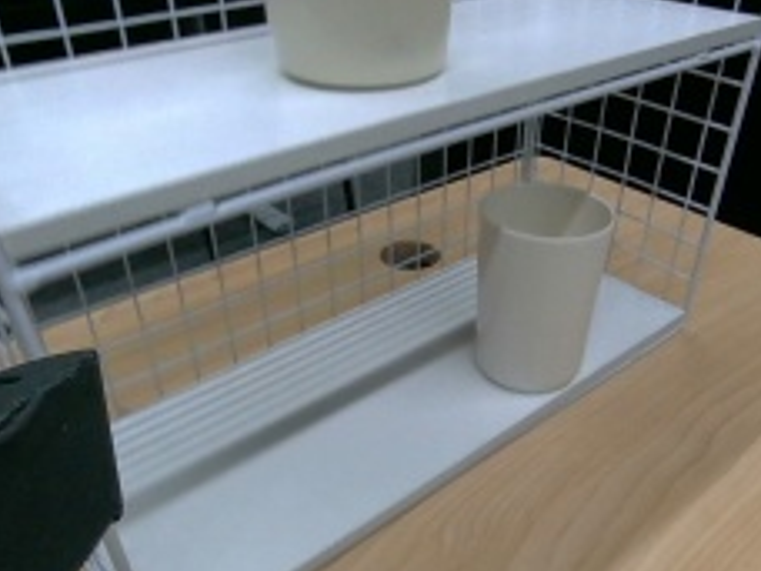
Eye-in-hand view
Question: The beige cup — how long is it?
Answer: 11.7 centimeters

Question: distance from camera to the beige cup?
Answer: 37.9 centimeters

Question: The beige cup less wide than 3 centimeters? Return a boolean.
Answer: False

